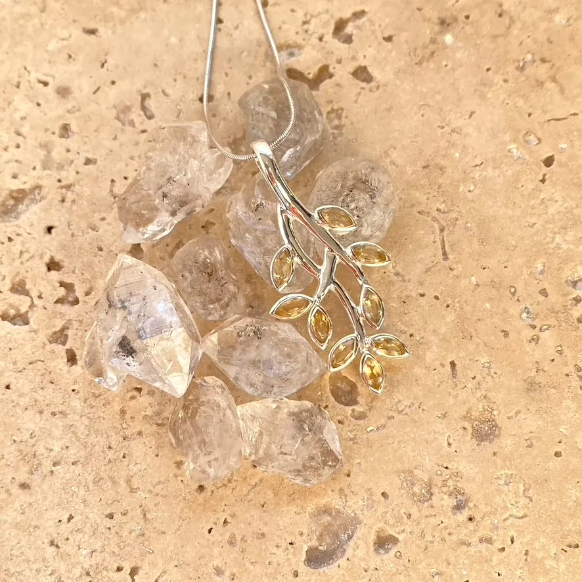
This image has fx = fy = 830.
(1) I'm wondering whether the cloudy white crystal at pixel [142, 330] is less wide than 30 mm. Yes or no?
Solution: yes
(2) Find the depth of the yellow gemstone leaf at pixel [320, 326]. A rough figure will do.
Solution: around 139 mm
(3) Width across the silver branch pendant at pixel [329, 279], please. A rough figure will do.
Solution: around 21 mm
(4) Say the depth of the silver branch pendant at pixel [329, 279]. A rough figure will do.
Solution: around 138 mm
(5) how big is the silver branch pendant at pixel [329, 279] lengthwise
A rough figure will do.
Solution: around 45 mm
